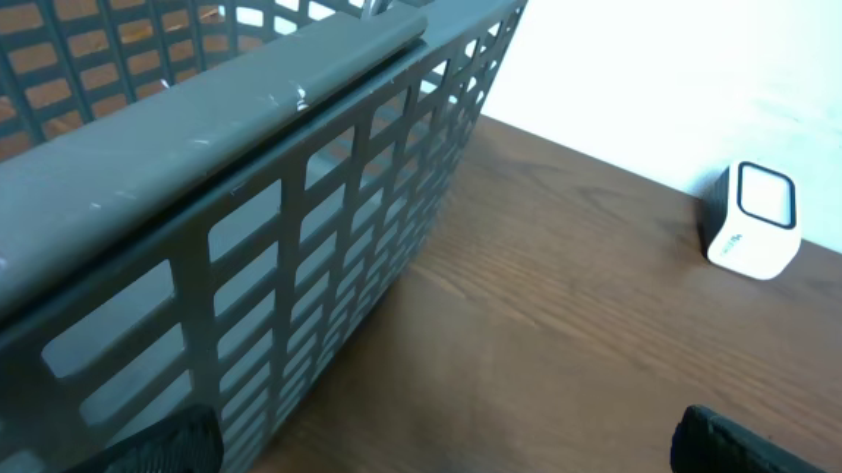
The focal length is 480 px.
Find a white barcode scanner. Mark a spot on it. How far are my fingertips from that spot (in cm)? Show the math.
Where the fingertips would meet: pixel (439, 432), depth ≈ 9.5 cm
White barcode scanner: pixel (751, 229), depth ≈ 51.9 cm
Ahead = object depth − fingertip depth = 51.9 − 9.5 = 42.4 cm
Right of the fingertips ≈ 33.9 cm
Down from the fingertips ≈ -7.2 cm
Distance = √(ahead² + right² + down²) = √(42.4² + 33.9² + (-7.2)²) = 54.8 cm
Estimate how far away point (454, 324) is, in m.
0.40
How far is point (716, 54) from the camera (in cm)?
54.6
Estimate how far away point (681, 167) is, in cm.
63.8
